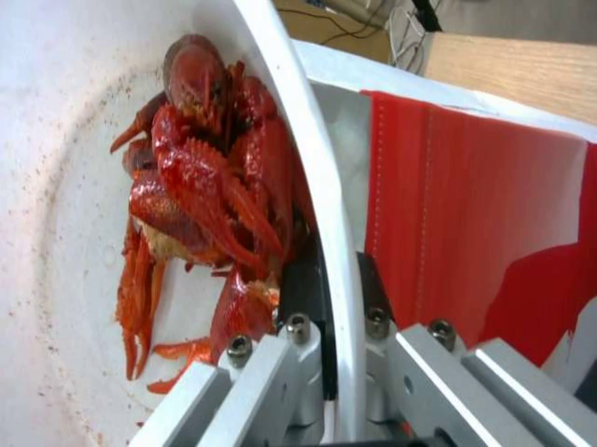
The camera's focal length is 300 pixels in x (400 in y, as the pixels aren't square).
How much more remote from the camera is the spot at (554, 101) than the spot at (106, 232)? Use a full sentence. Taking the spot at (106, 232) as the reference, the spot at (554, 101) is farther away by 5.3 in.
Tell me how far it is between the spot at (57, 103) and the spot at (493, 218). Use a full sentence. In the real scene, the spot at (57, 103) and the spot at (493, 218) are separated by 9.9 in, point to point.
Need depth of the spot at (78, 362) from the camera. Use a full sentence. From the viewpoint of this photo, the spot at (78, 362) is 7.4 in away.
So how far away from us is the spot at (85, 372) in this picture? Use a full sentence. The camera is separated from the spot at (85, 372) by 7.4 in.
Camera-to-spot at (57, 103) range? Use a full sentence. As far as I can tell, the spot at (57, 103) is 6.8 in from the camera.
